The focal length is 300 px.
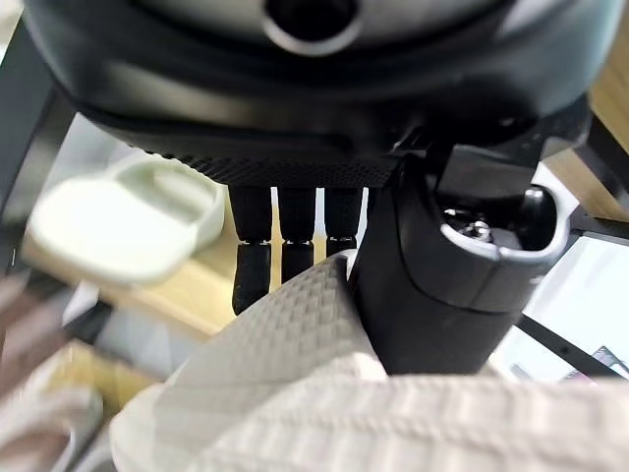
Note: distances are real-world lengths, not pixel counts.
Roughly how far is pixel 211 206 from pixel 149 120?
0.865 ft

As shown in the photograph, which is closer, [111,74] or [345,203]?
[111,74]

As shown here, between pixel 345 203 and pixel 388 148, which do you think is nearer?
pixel 388 148

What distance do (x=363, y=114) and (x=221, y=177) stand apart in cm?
5.2

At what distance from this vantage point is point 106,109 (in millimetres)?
51

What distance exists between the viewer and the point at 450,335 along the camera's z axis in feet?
0.208

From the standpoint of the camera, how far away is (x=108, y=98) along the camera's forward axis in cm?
4.9

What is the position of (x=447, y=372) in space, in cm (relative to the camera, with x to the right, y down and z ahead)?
(2.8, 2.9, 7.0)

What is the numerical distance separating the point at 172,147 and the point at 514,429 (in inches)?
2.84

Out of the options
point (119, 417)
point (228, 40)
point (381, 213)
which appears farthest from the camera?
point (119, 417)

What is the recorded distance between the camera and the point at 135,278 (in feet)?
0.670

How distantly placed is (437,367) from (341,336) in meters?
0.026

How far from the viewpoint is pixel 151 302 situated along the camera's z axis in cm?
21.5

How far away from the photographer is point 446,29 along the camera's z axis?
4.0cm

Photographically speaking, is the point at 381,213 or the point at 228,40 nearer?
the point at 228,40

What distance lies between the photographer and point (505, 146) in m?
0.050

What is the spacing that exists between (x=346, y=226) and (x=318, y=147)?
100 mm

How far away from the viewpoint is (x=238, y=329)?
7.8cm

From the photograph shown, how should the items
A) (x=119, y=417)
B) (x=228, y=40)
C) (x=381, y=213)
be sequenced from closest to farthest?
(x=228, y=40)
(x=381, y=213)
(x=119, y=417)

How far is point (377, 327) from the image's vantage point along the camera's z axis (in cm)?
6.8

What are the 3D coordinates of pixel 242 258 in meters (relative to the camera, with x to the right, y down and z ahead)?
(-0.042, 0.005, 0.147)

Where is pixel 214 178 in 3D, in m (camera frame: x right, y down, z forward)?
(-0.033, -0.020, 0.087)

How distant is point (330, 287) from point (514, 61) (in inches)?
2.12
